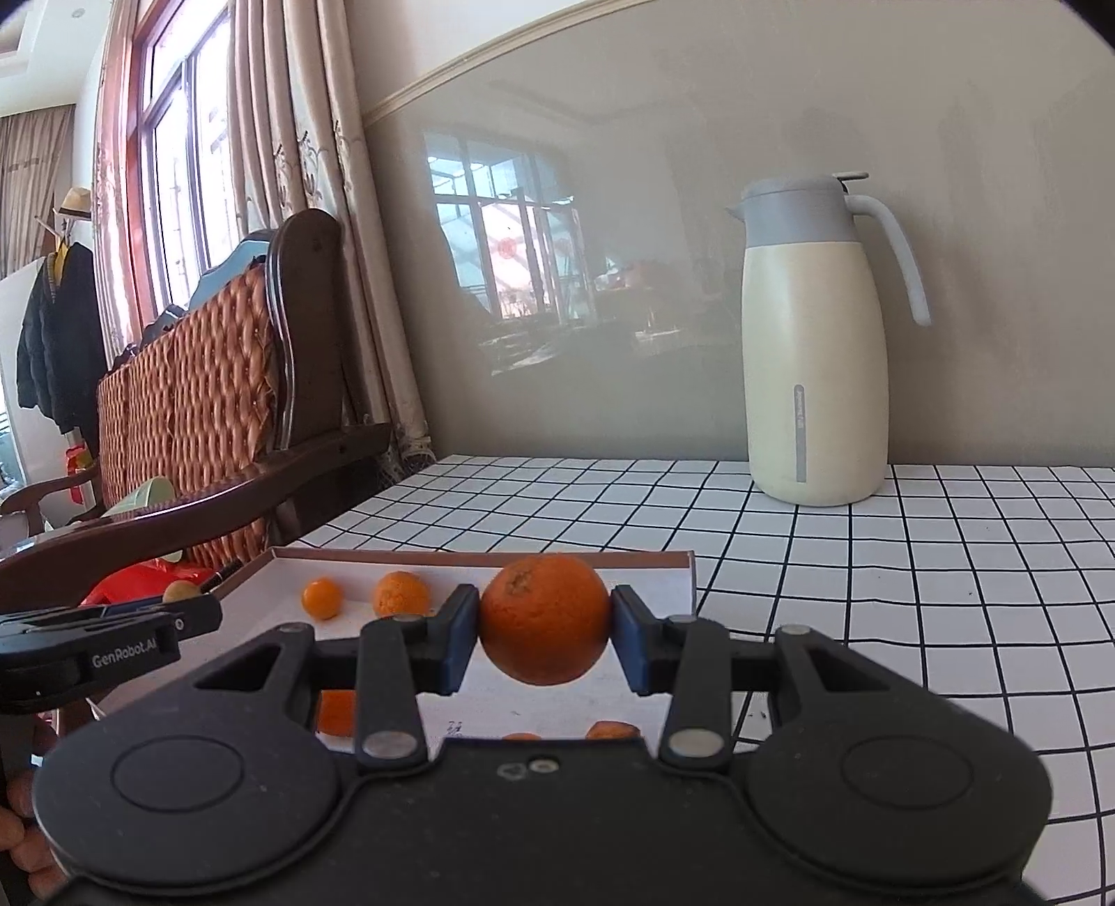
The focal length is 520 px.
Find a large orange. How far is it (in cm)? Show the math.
Location: (546, 617)
Endpoints: (544, 554), (544, 686)
Size in the image = 686 − 554 = 132 px
Real size ≈ 3.2 cm
Distance = focal length × real size ÷ size in the image = 520 × 3.2 ÷ 132 = 12.6 cm
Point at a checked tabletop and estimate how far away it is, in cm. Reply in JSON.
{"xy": [906, 572], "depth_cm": 28.2}
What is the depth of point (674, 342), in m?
0.550
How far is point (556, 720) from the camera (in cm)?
23.8
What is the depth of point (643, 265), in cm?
53.7
